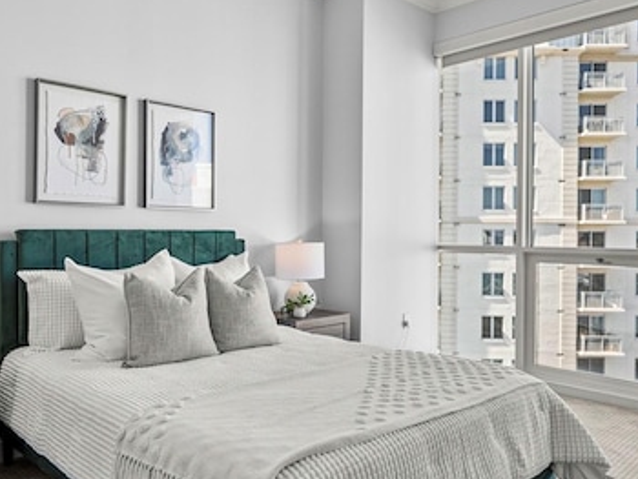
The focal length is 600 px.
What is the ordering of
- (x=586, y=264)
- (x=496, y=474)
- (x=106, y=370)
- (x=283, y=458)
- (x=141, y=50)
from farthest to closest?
(x=586, y=264) → (x=141, y=50) → (x=106, y=370) → (x=496, y=474) → (x=283, y=458)

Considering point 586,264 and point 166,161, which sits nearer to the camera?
point 166,161

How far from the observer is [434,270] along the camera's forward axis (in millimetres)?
5037

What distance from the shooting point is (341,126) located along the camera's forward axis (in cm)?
448

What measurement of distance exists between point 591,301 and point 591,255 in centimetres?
32

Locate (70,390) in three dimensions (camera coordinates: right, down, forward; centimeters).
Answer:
(-94, 57, 221)

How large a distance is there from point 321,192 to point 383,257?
27.0 inches

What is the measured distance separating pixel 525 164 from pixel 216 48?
241cm

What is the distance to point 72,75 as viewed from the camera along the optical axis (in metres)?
3.15

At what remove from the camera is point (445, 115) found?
5.07m

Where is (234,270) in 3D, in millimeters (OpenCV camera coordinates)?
(-487, 178, 3386)

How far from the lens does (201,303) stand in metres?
2.72

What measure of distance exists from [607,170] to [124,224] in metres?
3.21

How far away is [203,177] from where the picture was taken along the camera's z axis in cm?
378

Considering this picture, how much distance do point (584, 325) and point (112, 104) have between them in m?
3.45

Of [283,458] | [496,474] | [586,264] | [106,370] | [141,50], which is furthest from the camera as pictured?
[586,264]

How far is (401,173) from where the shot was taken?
4703mm

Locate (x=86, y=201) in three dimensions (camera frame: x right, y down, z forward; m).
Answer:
(-1.26, -0.21, 3.19)

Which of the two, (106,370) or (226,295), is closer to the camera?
(106,370)

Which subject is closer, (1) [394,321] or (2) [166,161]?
(2) [166,161]

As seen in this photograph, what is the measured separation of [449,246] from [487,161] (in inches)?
29.0

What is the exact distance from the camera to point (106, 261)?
320 centimetres

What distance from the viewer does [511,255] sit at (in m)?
4.66
